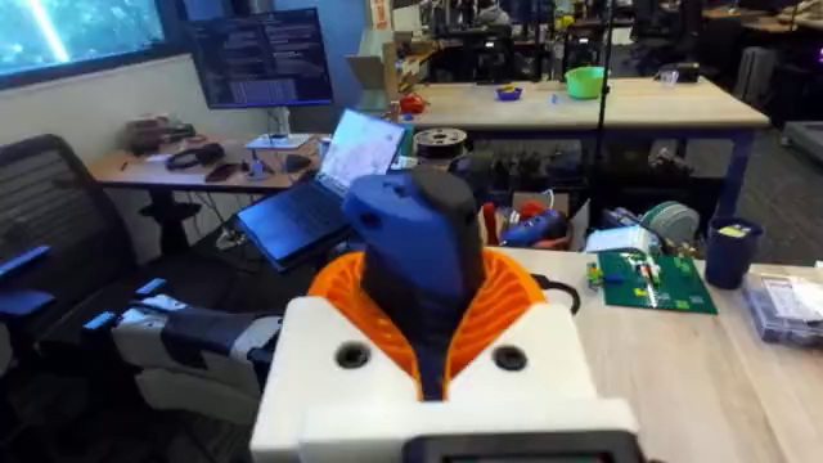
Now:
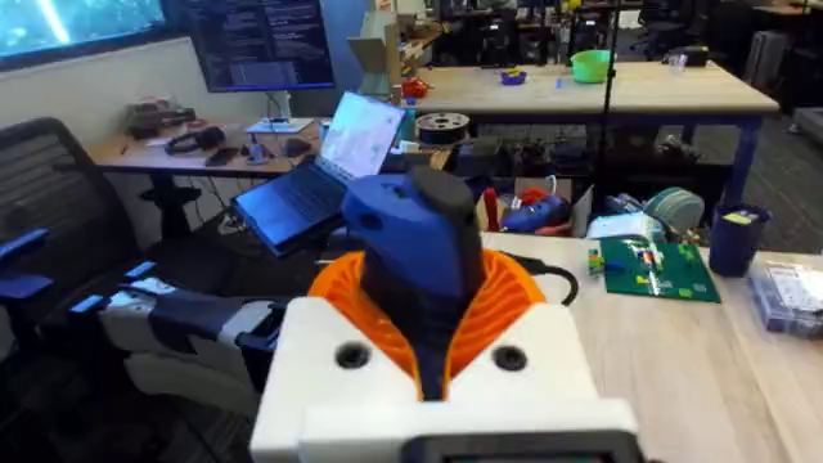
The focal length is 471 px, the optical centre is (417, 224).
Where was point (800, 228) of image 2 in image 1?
[793, 240]
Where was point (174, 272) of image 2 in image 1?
[174, 287]
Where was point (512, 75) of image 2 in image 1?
[507, 91]
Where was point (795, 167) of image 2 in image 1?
[787, 180]
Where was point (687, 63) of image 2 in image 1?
[678, 79]
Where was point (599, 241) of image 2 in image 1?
[597, 254]
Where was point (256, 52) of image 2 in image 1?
[256, 69]
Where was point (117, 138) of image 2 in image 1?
[117, 154]
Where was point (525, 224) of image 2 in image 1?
[524, 238]
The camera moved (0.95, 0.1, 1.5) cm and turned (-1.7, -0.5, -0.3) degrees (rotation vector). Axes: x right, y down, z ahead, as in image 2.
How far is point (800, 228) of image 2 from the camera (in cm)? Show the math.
Same point in image 1: (793, 240)
Lens distortion: small
Corrected for the turn = (793, 240) rotated by (1.7, 0.5, 0.3) degrees = (799, 228)
Parallax in x = 799 − 800 = -1 px, too small to triangulate
Depth ≈ 225.6 cm
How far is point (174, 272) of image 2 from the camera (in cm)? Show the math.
Same point in image 1: (174, 287)
Lens distortion: small
Corrected for the turn = (174, 287) rotated by (1.7, 0.5, 0.3) degrees = (180, 271)
Parallax in x = 180 − 174 = 6 px, too small to triangulate
Depth ≈ 172.9 cm
